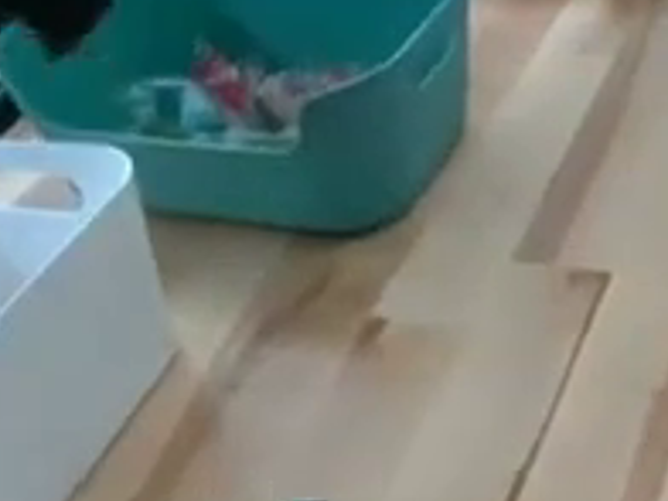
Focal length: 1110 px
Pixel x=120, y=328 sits 40.8 centimetres from the camera.
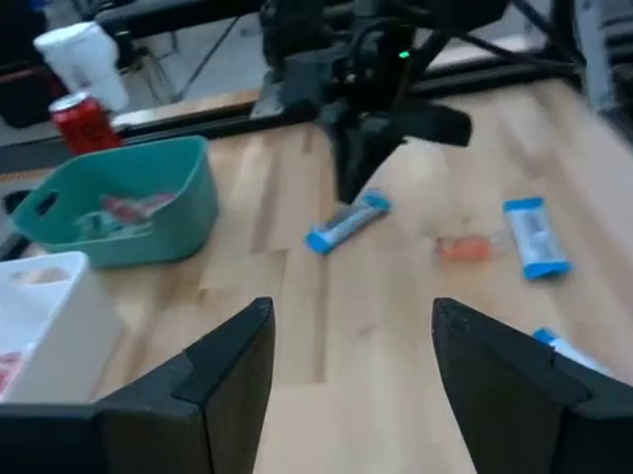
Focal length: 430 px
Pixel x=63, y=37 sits 306.2 centimetres from the camera.
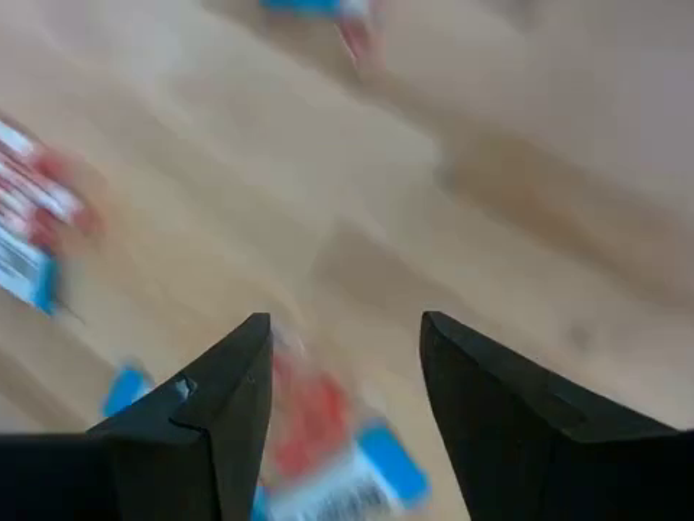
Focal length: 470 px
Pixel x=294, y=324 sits 19.7 centimetres from the camera.
